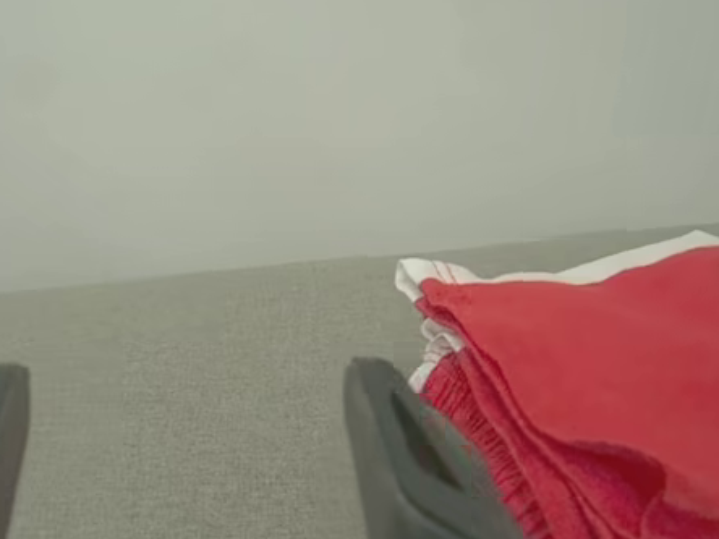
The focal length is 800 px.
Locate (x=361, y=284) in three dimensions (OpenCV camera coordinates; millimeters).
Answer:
(0, 8, 452)

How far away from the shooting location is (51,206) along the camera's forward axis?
626 millimetres

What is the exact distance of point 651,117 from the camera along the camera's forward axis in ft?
2.13

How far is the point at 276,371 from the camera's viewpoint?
0.36 m

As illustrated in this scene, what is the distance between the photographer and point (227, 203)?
0.64 m

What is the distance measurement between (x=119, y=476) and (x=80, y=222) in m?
0.39

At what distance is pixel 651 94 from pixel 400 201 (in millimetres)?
194

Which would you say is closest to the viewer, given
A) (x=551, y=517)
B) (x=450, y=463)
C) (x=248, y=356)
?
(x=450, y=463)

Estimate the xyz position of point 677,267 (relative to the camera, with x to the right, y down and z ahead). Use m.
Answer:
(0.117, 0.001, 0.321)

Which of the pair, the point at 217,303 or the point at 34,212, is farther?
the point at 34,212

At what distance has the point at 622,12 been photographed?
617 millimetres

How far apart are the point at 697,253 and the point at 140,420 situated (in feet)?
0.76

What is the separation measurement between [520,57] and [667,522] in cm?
47.2

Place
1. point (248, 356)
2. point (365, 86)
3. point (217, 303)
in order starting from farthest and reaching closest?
point (365, 86), point (217, 303), point (248, 356)

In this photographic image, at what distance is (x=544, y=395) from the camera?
23.6 cm

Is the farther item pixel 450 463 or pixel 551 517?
pixel 551 517

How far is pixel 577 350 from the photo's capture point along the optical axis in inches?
10.17

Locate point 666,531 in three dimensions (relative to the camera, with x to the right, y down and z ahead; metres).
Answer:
(0.075, 0.065, 0.202)

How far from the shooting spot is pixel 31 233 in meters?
0.63

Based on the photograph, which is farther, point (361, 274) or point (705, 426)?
point (361, 274)

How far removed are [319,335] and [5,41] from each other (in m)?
0.37

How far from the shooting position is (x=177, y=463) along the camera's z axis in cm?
30.1

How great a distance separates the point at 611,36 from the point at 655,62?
39mm
